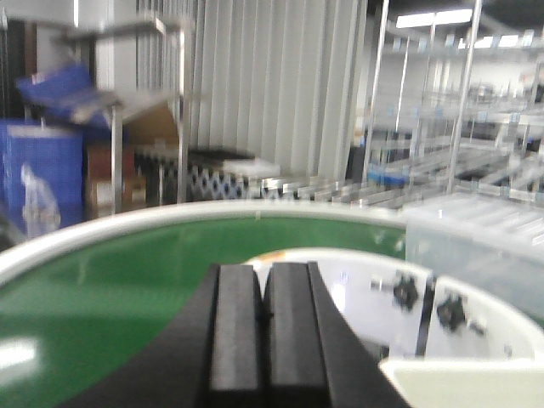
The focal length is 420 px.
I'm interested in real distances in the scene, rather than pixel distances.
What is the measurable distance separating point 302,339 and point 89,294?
955mm

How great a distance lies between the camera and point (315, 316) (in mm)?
95

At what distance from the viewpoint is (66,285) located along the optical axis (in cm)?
97.5

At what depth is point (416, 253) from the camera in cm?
113.8

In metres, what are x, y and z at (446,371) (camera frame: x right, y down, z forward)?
(0.201, 0.203, 0.458)

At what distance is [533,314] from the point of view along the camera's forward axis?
3.127 ft

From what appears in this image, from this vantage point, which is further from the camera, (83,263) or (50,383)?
(83,263)

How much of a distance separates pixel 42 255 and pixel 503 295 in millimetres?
1142

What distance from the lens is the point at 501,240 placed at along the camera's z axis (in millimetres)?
1031

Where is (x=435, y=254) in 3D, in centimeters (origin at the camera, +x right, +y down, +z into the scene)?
(45.4, 18.1, 110.0)

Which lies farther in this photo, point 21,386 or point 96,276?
point 96,276

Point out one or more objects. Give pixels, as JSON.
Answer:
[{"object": "box", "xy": [463, 383]}]

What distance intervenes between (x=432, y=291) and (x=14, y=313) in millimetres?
900

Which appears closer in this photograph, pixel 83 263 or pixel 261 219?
pixel 83 263

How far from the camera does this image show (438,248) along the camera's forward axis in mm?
1092

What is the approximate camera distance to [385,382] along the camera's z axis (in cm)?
7.5

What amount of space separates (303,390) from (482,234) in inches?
44.59

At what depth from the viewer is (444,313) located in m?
0.951
